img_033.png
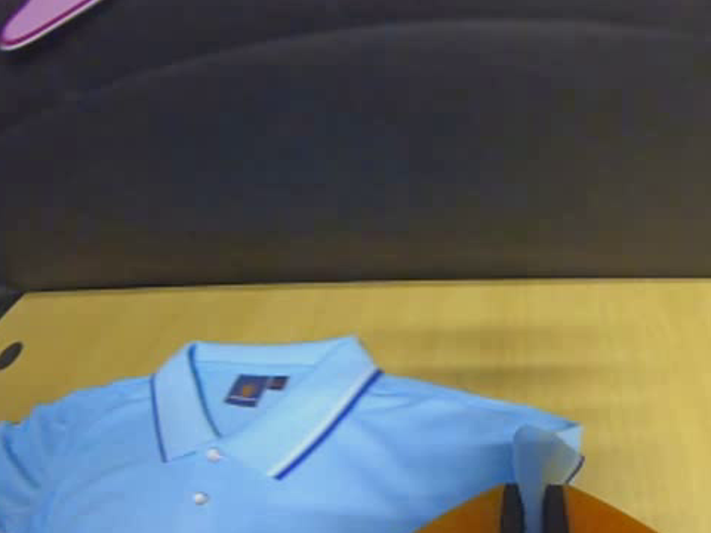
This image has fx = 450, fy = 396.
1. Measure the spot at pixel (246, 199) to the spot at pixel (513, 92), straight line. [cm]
20.2
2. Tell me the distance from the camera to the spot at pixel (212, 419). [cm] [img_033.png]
28.0
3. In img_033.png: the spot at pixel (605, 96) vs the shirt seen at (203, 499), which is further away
shirt seen at (203, 499)
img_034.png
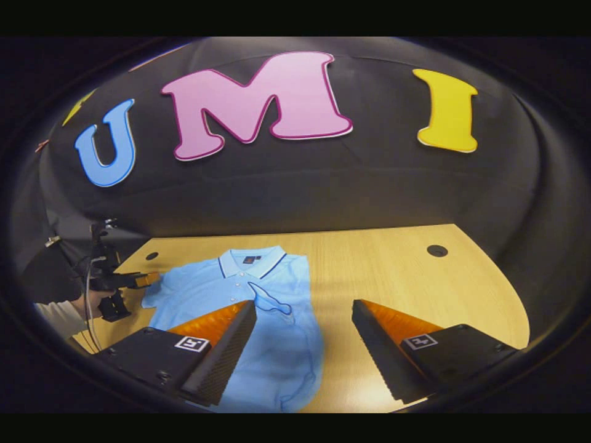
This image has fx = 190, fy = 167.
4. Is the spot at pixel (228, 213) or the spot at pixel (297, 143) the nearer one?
spot at pixel (297, 143)
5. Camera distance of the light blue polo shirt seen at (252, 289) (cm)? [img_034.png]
37.4
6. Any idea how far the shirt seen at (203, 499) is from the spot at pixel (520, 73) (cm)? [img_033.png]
32.0
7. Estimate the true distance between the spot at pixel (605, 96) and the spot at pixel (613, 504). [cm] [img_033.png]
24.0
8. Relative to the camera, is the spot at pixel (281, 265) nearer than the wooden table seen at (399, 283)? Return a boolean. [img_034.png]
false
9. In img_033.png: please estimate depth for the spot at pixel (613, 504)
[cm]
16.3
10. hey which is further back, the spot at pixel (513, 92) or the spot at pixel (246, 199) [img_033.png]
spot at pixel (246, 199)
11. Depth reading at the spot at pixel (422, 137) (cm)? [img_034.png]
28.4
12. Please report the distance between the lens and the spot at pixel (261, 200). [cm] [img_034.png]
47.2
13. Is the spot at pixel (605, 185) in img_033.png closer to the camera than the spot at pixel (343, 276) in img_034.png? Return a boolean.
true
